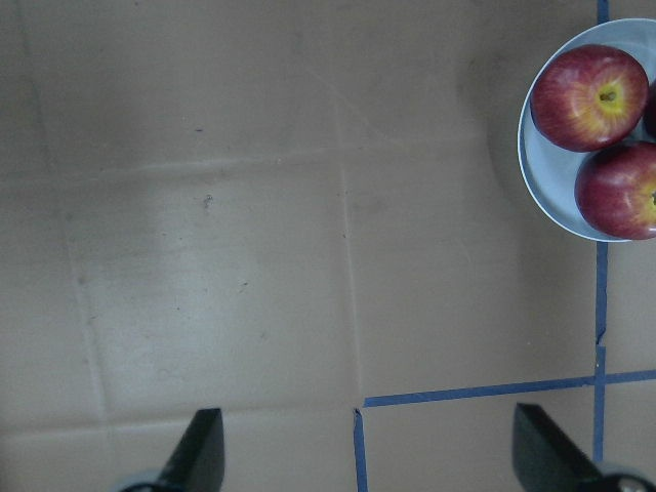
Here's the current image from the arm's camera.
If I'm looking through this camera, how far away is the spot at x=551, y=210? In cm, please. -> 40.9 cm
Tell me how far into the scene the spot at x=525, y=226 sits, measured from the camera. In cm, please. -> 43.0 cm
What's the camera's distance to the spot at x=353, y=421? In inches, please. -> 18.3 in
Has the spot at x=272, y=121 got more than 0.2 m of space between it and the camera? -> Yes
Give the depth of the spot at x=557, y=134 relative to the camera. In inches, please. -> 14.4 in
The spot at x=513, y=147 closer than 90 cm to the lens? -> Yes
